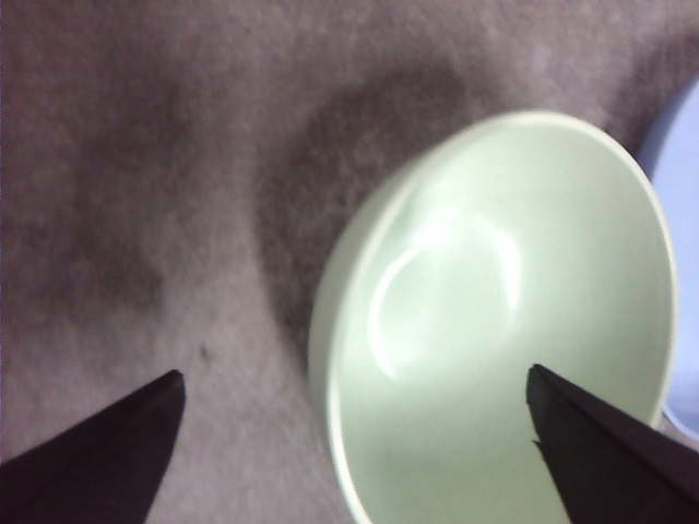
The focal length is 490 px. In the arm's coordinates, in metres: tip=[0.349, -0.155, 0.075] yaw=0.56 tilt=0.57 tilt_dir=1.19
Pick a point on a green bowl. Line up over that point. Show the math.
Green bowl: at (513, 250)
Going straight down, the gripper lands at: (292, 346)
Error right in the image ≈ 0.090 m
Error up in the image ≈ 0.031 m
Image right, in the arm's axes = (cos(yaw), sin(yaw)) = (cos(0.56), sin(0.56)) = (0.847, 0.531)
Image up, in the arm's axes = (-sin(yaw), cos(yaw)) = (-0.531, 0.847)
Move = error right × image right + error up × image up = 0.090 × (0.847, 0.531) + 0.031 × (-0.531, 0.847) = (0.060, 0.074) m
New position = tip + move = (0.349, -0.155) + (0.060, 0.074) = (0.409, -0.081) m
Distance to move = √(0.060² + 0.074²) = 0.095 m
Lined up before the move (within 0.02 m)? 0.095 ≥ 0.02, so no
